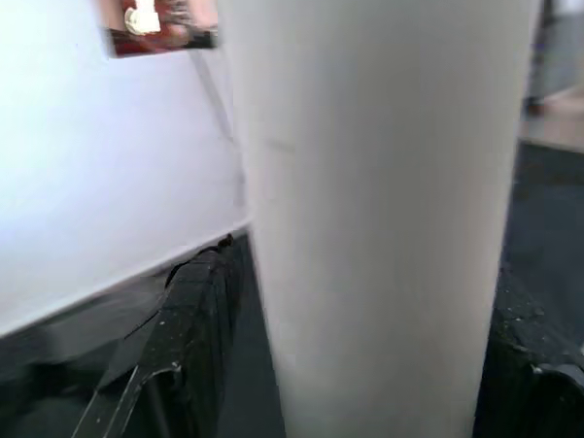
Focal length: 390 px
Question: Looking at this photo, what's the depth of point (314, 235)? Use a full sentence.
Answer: Looking through the camera, point (314, 235) is about 5.5 cm away.

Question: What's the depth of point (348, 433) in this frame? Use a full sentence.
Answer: The camera's distance to point (348, 433) comes out to 6.6 cm.

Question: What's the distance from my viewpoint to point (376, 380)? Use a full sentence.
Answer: The camera depth at point (376, 380) is 6.0 cm.

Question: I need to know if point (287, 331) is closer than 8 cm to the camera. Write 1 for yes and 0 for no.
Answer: 1

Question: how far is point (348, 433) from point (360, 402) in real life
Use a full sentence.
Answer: As the crow flies, point (360, 402) to point (348, 433) is 0.8 cm.

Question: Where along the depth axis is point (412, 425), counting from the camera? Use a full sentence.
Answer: Along the camera's viewing axis, point (412, 425) is 6.3 cm out.

